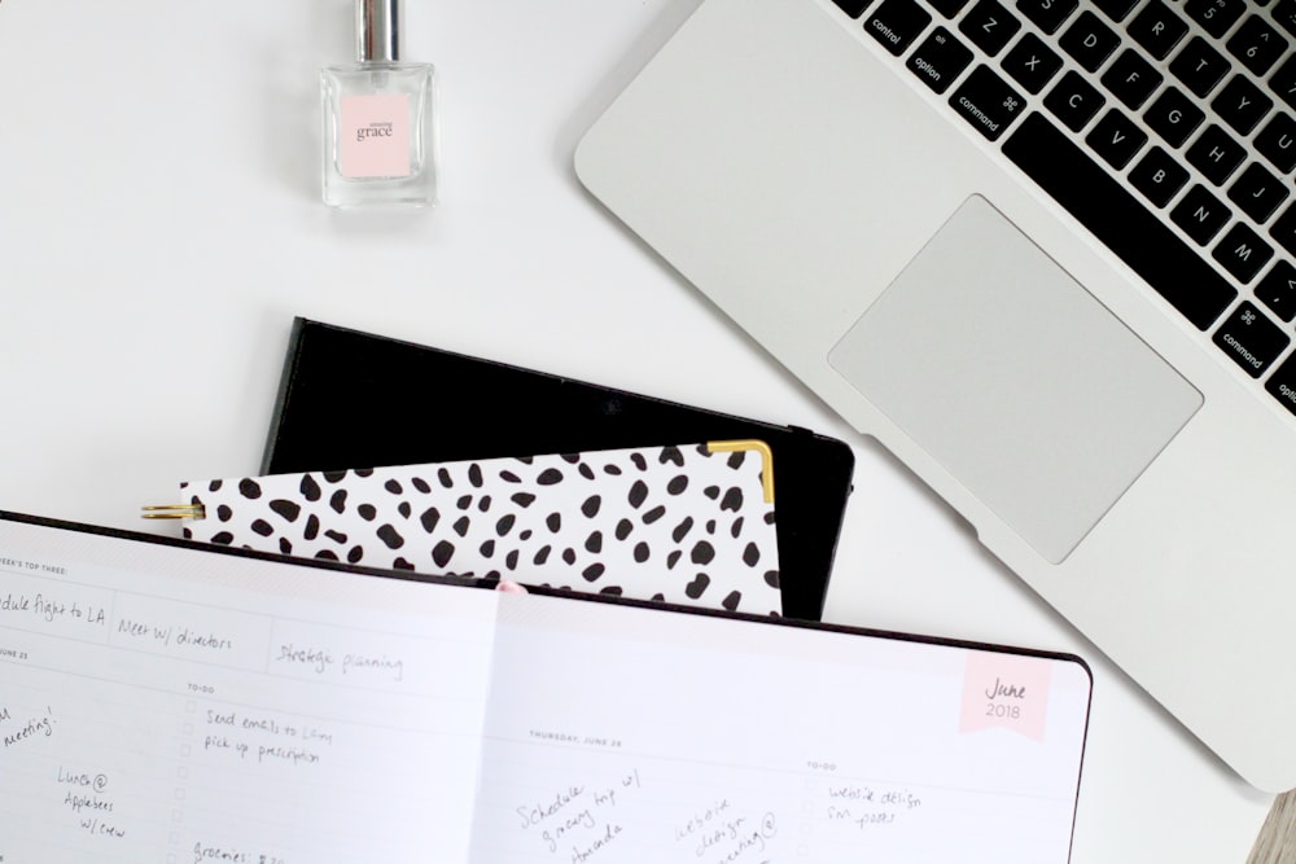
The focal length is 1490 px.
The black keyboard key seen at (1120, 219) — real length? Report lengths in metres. Around 0.090 metres, longest side.
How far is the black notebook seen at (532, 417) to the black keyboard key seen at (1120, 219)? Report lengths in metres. 0.207 metres
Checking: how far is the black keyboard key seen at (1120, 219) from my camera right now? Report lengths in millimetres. Roughly 488 millimetres.
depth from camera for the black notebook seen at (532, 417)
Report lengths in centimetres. 51.2 centimetres, roughly.
